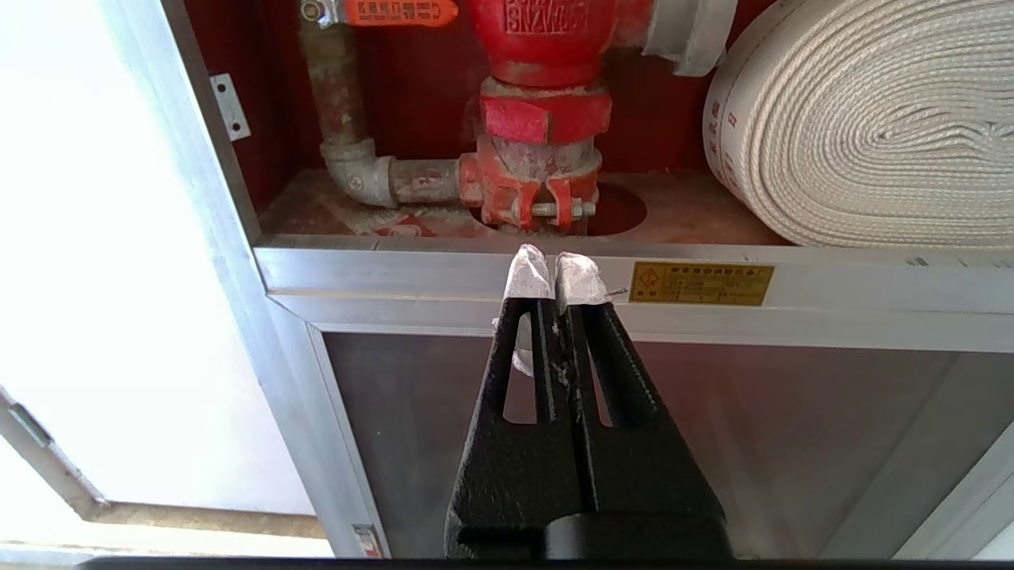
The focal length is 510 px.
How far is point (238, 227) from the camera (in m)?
0.35
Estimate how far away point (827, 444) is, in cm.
43.5
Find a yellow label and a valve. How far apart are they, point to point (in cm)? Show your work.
Yellow label: at (700, 283), depth ≈ 34.6 cm
Valve: at (543, 119), depth ≈ 33.1 cm
Difference in the image plane ≈ 15.3 cm
Depth difference = 34.6 − 33.1 = 1.5 cm
Distance = √(difference in the image plane² + depth difference²) = √(15.3² + 1.5²) = 15.4 cm
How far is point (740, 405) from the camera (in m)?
0.41
